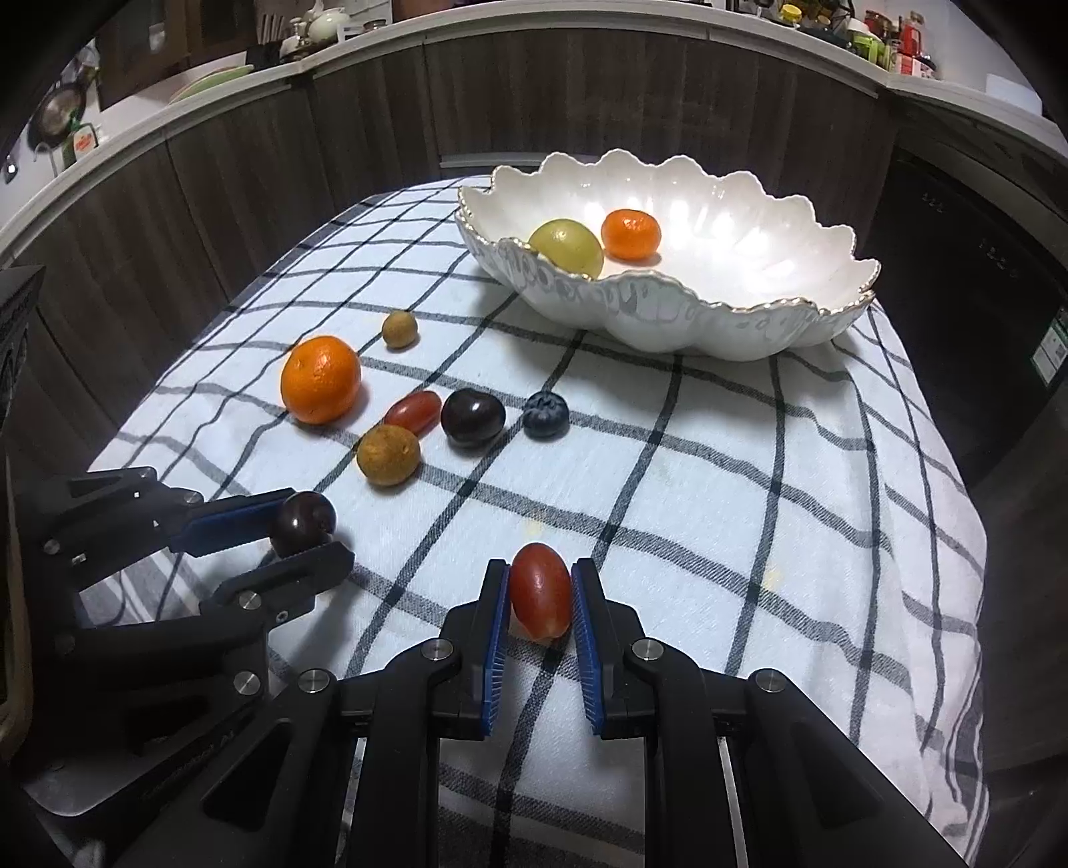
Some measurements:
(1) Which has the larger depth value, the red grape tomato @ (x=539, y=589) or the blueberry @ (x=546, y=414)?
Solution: blueberry
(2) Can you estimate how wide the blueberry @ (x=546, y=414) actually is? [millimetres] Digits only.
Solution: 21
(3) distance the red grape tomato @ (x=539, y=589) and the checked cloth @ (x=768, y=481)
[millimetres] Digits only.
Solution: 118
